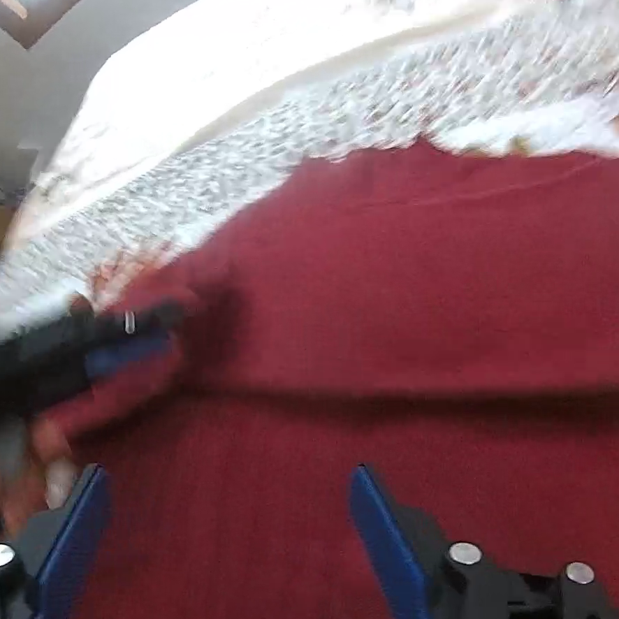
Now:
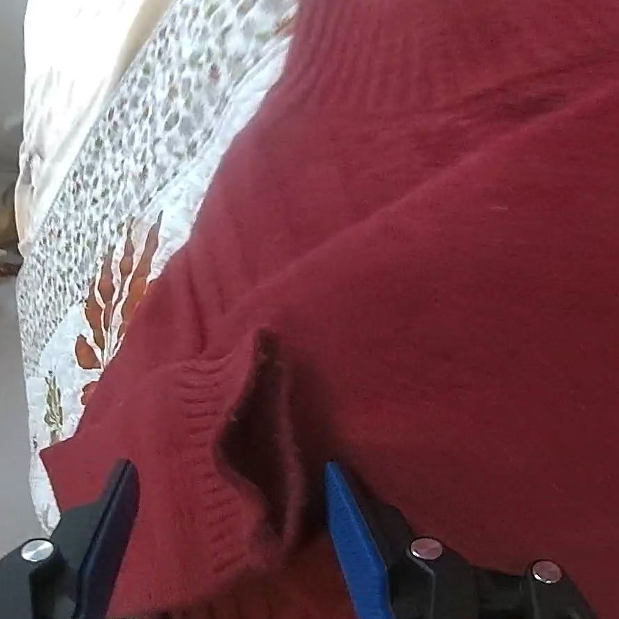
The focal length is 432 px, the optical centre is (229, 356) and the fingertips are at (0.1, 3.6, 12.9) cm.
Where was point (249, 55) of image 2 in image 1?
[265, 175]
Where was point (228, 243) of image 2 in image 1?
[224, 255]
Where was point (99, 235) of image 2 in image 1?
[115, 239]
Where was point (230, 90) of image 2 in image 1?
[248, 188]
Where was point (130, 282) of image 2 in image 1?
[138, 267]
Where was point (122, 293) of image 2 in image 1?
[128, 272]
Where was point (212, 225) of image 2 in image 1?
[213, 245]
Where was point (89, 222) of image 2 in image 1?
[108, 231]
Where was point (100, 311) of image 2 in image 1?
[104, 280]
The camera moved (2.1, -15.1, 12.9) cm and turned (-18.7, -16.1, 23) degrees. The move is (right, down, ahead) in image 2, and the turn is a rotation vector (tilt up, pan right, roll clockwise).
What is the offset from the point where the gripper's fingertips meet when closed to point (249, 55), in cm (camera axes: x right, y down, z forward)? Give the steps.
Same point in image 1: (265, 175)
Lens distortion: too large to triangulate
Depth ≈ 13.7 cm
Right of the camera ≈ 0.8 cm
Down from the camera ≈ -11.6 cm
From the fingertips = (right, down, depth) - fingertips = (0.8, -11.6, 13.7) - (0.1, 3.6, 12.9) = (0.7, -15.2, 0.8) cm
Between the fingers? no
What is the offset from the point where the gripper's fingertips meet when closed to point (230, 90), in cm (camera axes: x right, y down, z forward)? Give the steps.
Same point in image 1: (248, 188)
Lens distortion: too large to triangulate
Depth ≈ 14.9 cm
Right of the camera ≈ 0.1 cm
Down from the camera ≈ -10.6 cm
From the fingertips = (right, down, depth) - fingertips = (0.1, -10.6, 14.9) - (0.1, 3.6, 12.9) = (0.0, -14.2, 2.0) cm
Between the fingers? no
